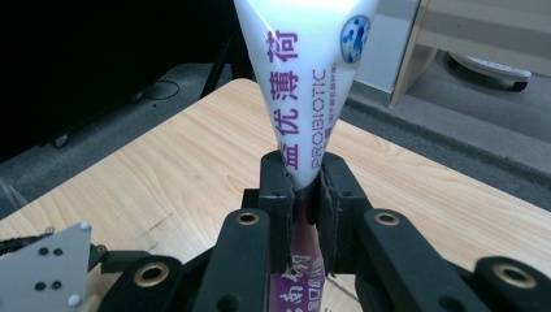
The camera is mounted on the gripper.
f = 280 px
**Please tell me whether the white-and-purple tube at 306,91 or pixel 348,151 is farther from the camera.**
pixel 348,151

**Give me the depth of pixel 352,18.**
0.065 m

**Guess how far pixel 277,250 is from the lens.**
0.079 m

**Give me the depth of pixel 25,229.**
0.318 m

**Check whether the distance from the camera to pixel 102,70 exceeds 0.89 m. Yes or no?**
yes

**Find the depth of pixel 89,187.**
0.357 m

